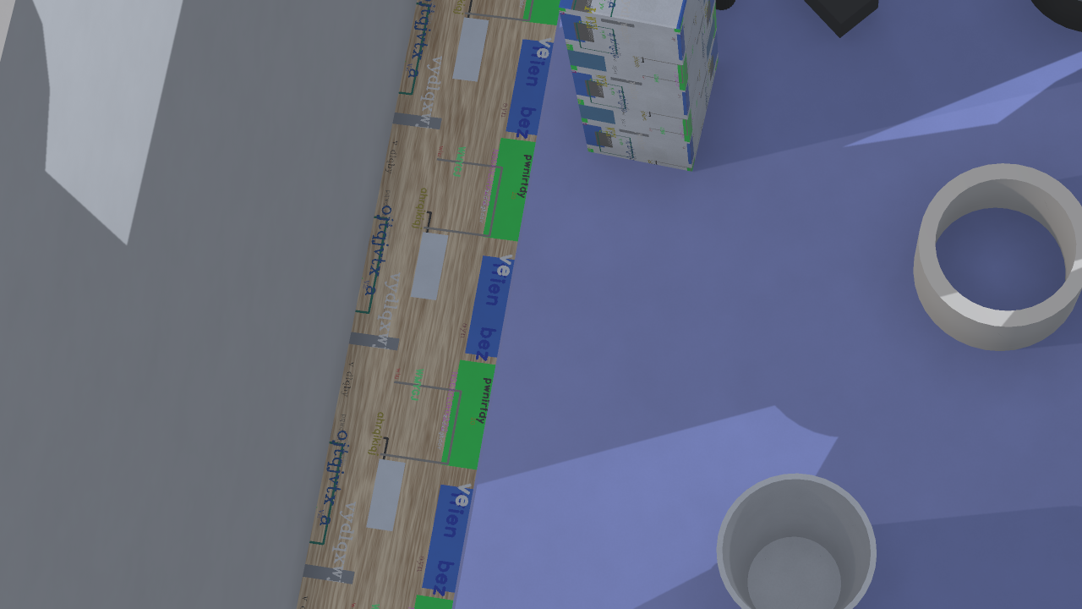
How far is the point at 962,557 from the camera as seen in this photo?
127.3 cm

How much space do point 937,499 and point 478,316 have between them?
98.7 centimetres

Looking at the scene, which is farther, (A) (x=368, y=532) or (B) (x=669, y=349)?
(A) (x=368, y=532)

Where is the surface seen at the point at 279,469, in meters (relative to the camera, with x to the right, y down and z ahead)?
(-0.227, 0.143, 2.022)

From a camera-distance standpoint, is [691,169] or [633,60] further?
[691,169]

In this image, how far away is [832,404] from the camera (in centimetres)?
130.5

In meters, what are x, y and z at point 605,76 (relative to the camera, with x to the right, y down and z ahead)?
(0.034, -0.121, 1.242)

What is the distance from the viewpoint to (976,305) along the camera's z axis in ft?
4.15

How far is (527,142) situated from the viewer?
2.27m

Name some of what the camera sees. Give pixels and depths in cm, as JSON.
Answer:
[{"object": "cup", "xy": [796, 545], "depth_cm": 127.9}]

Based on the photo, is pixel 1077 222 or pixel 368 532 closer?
pixel 1077 222

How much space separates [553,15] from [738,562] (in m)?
1.15

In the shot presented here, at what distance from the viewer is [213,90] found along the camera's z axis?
1.67 m

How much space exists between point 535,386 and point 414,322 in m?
0.92

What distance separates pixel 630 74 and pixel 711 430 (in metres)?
0.21

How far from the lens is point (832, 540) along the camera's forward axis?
125.9cm

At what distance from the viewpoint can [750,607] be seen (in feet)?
3.94

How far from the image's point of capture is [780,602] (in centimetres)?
127.1
